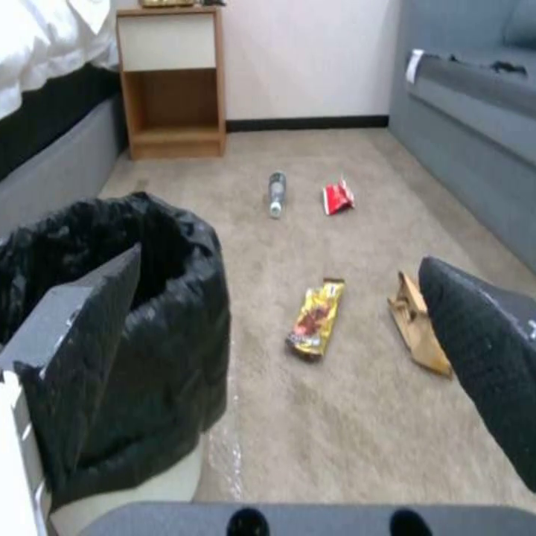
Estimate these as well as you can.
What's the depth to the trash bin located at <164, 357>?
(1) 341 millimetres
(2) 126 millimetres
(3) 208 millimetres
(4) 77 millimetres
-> (1) 341 millimetres
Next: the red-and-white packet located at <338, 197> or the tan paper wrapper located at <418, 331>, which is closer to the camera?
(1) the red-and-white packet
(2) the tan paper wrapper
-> (2) the tan paper wrapper
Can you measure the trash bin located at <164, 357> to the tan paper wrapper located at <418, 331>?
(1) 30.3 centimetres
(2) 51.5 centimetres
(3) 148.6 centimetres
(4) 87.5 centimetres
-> (2) 51.5 centimetres
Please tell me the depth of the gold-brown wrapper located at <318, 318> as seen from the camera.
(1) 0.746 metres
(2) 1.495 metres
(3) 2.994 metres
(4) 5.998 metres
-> (1) 0.746 metres
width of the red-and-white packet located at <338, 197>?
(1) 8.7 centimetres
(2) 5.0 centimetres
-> (1) 8.7 centimetres
